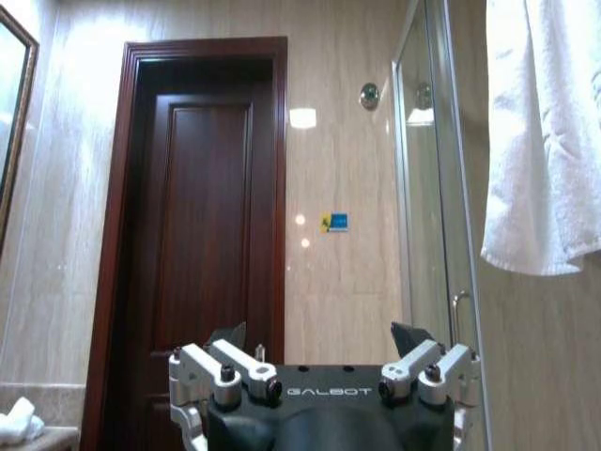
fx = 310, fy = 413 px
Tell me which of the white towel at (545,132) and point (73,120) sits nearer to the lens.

The white towel at (545,132)

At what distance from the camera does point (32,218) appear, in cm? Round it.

Roughly 140cm

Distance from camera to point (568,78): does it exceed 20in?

Yes

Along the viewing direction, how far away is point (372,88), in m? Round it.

Roughly 1.46m

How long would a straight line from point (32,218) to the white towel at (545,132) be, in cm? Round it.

Roughly 191cm

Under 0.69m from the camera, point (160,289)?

No

